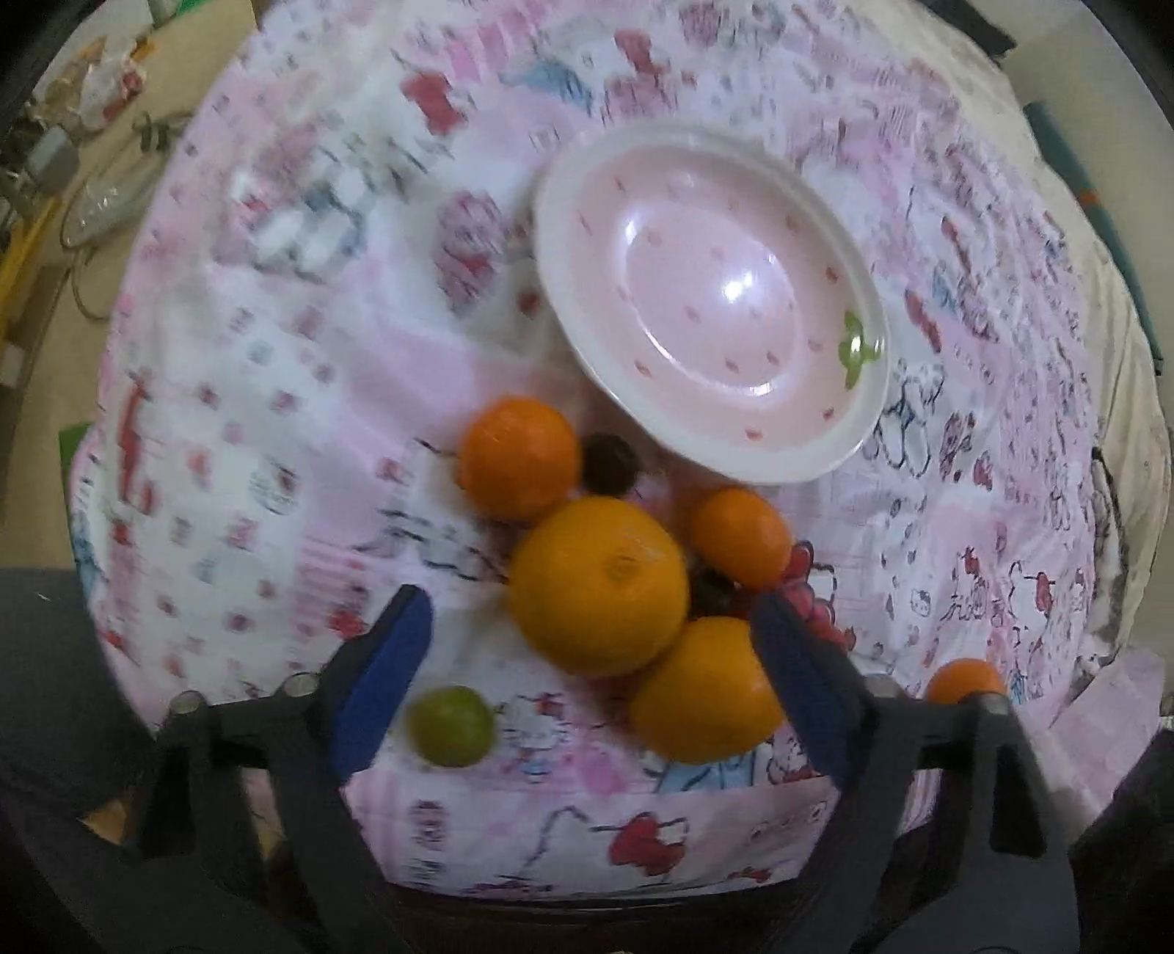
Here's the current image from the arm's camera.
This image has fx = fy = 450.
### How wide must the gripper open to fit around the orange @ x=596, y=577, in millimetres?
58 millimetres.

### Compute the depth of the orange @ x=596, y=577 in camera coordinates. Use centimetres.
13.3 centimetres.

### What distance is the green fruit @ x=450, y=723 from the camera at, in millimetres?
128 millimetres.

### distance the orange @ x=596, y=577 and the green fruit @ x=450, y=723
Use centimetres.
7.1 centimetres.

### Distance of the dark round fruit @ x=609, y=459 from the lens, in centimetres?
17.3 centimetres.

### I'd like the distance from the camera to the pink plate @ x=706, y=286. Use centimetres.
20.8 centimetres.

